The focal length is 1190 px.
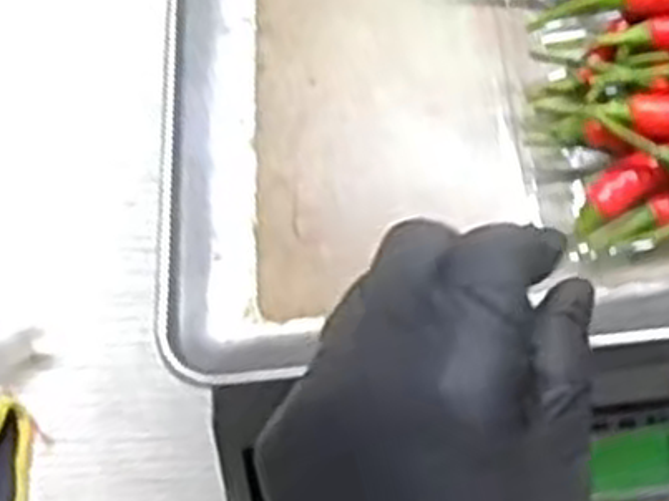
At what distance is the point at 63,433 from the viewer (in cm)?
51.1

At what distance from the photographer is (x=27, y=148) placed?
56.8 centimetres

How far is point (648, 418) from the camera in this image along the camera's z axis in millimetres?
383

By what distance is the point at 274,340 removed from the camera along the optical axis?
0.377 meters

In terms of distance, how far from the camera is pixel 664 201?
0.352 meters

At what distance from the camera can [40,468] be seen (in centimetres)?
50.7

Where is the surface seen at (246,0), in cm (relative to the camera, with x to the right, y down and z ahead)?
(-2.9, -8.7, 42.1)

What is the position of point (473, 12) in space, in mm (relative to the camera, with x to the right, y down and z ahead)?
(48, -82, 406)

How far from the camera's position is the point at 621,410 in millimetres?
384

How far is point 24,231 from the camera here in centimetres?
55.1

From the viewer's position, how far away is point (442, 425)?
0.880ft

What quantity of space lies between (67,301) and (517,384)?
0.300 metres

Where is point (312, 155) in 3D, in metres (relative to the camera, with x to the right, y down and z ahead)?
(-0.006, -0.032, 0.399)

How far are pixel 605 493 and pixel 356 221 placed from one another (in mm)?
122
